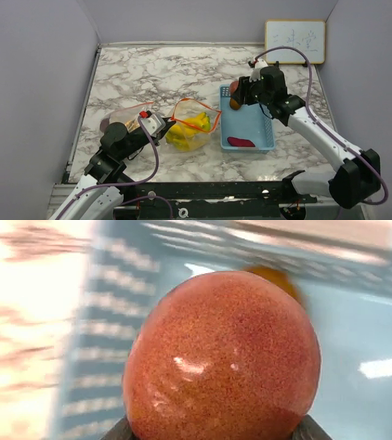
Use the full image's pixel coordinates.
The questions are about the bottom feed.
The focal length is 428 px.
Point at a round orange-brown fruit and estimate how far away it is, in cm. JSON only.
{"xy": [222, 372], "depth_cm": 10.4}
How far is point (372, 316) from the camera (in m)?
0.266
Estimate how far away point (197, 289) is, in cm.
11.4
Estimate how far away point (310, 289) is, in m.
0.273
